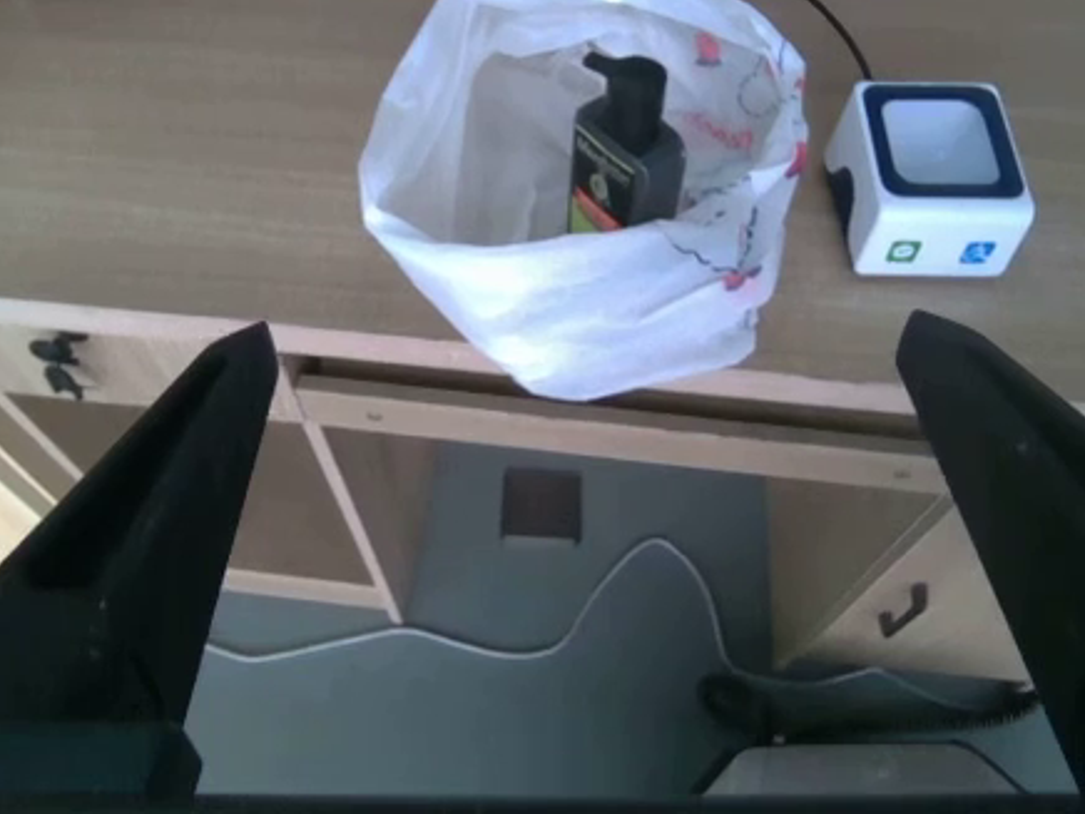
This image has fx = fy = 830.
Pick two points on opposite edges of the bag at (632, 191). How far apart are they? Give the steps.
Real span ≈ 25.5 cm
Edge pixels: (396, 74), (777, 264)
Span in the image = √((777 − 396)² + (264 − 74)²) = 426 px
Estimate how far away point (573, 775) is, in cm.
100.9
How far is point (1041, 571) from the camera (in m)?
0.095
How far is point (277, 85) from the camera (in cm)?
62.8
